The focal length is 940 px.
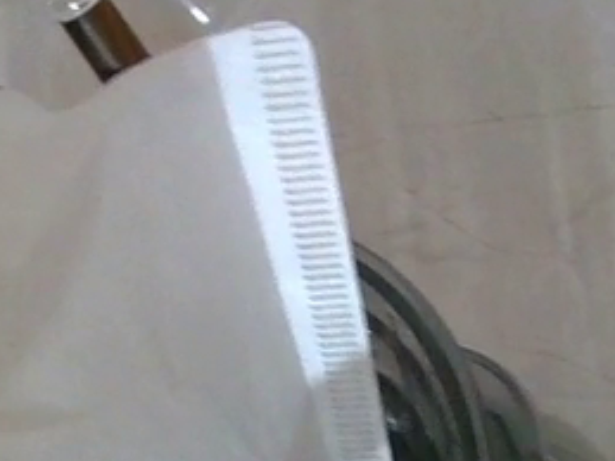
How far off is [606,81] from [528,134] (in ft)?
0.100

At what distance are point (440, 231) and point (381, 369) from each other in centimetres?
18.9

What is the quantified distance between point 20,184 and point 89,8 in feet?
0.716

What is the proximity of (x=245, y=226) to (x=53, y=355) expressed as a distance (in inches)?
1.32

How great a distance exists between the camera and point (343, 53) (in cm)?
38.7

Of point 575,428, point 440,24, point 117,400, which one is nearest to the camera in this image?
point 117,400

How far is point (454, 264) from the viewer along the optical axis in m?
0.333

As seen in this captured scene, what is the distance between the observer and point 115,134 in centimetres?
13.6

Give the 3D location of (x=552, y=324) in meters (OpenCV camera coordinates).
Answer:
(0.081, 0.031, 0.308)

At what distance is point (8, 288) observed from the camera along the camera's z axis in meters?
0.137

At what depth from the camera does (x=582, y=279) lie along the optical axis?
0.308 meters

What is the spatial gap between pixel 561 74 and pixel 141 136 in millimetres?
233

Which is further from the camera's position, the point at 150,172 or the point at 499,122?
the point at 499,122

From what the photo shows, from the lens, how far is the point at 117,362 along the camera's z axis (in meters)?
0.134

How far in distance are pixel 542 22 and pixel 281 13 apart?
0.380 ft

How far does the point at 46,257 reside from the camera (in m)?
0.136

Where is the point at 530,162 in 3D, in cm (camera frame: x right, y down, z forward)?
(7.7, -2.3, 33.1)

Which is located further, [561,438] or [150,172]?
[561,438]

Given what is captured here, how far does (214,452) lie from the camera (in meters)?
0.138

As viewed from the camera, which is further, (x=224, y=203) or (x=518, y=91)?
(x=518, y=91)

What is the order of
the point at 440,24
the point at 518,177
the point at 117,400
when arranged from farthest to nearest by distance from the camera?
1. the point at 440,24
2. the point at 518,177
3. the point at 117,400

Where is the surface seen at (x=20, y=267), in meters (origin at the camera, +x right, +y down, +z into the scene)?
(-0.042, 0.006, 0.137)

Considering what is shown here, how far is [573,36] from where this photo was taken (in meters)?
0.339
